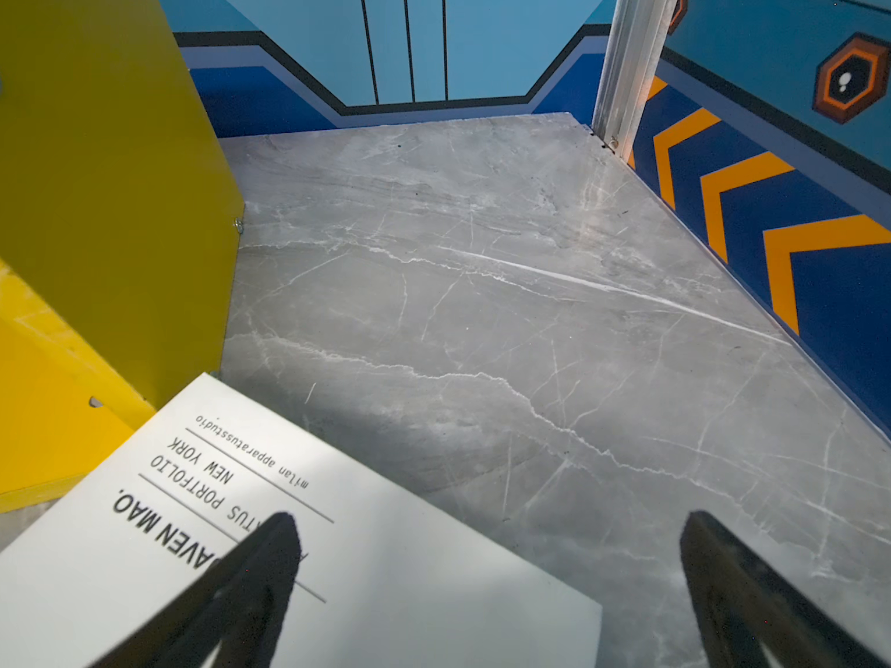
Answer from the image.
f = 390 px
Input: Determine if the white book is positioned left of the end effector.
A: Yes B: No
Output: A: Yes
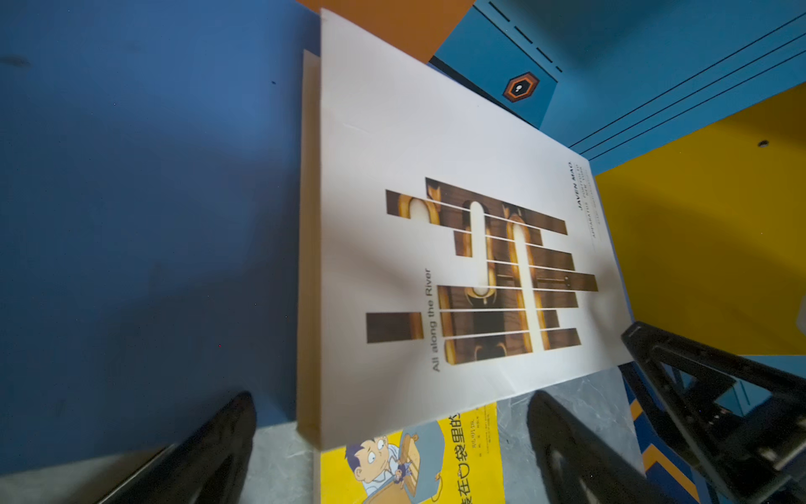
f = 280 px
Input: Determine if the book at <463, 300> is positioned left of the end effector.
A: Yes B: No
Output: B: No
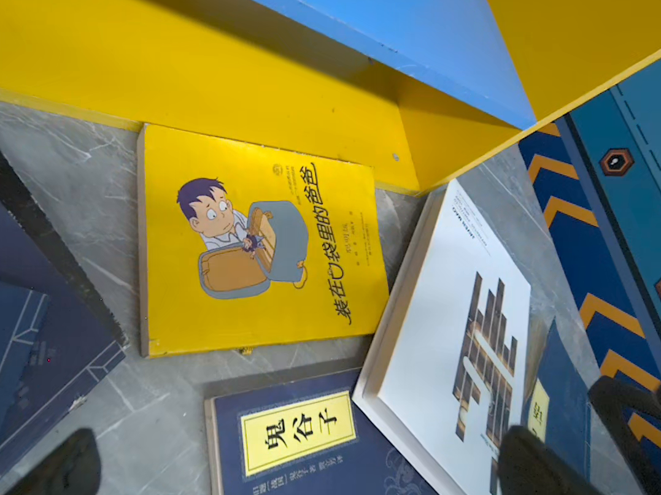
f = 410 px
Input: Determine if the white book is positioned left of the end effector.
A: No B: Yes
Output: A: No
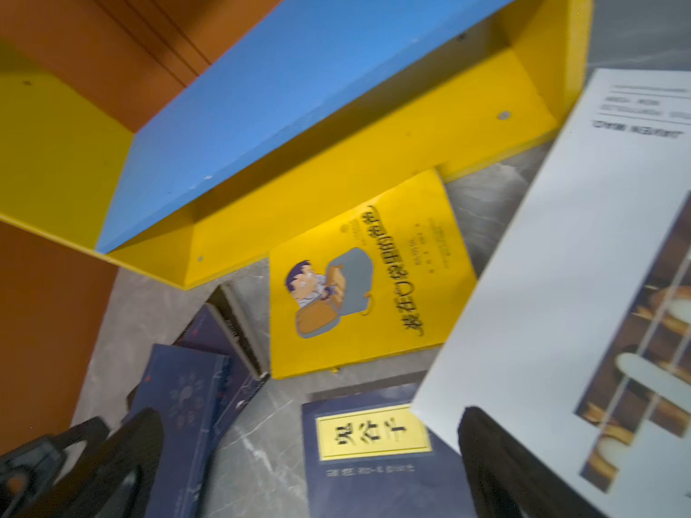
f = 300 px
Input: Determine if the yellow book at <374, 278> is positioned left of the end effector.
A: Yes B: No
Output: B: No
